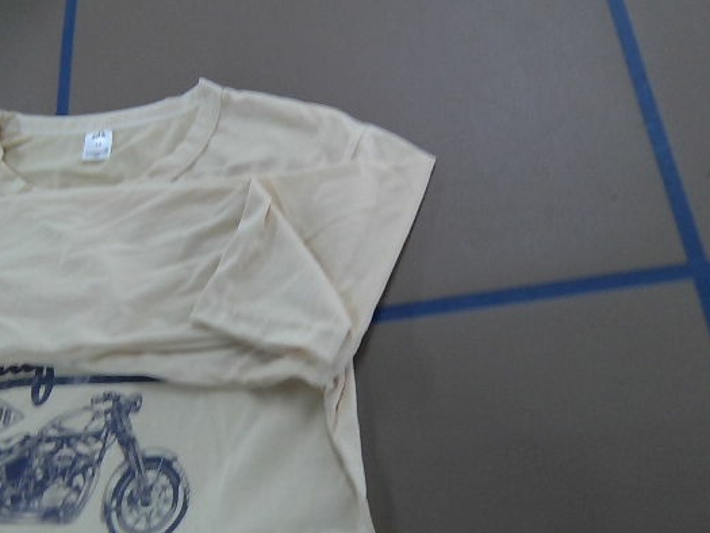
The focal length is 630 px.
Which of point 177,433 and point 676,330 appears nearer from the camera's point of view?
point 676,330

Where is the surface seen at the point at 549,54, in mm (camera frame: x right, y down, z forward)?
(126, -137, 410)

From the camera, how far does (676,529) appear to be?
0.30m

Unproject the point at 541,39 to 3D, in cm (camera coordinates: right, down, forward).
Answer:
(12.2, -14.8, 41.6)

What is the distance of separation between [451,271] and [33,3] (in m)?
0.41

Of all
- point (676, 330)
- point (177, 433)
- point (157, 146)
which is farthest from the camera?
point (157, 146)

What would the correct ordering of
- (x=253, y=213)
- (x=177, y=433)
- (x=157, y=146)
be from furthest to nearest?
(x=157, y=146)
(x=253, y=213)
(x=177, y=433)

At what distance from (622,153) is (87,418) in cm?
35.9

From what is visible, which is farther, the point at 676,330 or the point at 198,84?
the point at 198,84

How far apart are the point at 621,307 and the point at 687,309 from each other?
3.3cm

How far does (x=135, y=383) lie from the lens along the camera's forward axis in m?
0.38

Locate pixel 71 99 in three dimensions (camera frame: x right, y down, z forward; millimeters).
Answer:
(-213, -125, 467)

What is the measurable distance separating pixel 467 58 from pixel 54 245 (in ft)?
1.00

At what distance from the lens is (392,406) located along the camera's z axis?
0.35 meters

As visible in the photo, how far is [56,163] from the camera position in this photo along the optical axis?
0.45 m

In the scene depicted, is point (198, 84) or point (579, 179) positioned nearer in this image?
point (579, 179)

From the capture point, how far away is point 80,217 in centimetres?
42.7

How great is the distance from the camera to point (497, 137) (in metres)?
0.40

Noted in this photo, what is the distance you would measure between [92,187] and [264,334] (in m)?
0.18

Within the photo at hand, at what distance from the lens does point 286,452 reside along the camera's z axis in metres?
0.35

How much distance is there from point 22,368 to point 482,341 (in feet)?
0.95

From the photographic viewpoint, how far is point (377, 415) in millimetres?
347

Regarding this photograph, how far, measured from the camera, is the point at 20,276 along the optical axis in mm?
417
